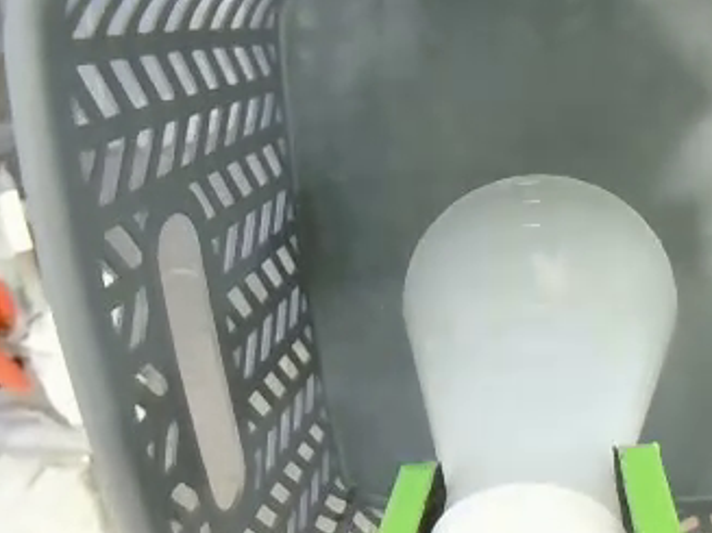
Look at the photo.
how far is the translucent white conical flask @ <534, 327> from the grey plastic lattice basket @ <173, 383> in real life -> approx. 0.089 meters
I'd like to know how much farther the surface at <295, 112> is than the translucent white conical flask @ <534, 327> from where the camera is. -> approx. 0.084 meters
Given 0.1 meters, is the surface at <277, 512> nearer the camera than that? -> no
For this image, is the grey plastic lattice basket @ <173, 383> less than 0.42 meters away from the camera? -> yes
